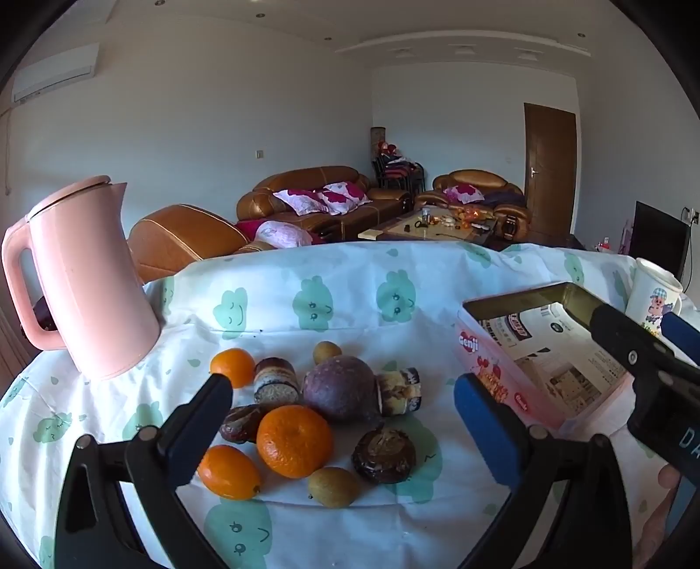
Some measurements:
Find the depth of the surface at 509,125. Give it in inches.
112.2 inches.
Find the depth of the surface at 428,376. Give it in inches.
8.4 inches.
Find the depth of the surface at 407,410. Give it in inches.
6.8 inches.
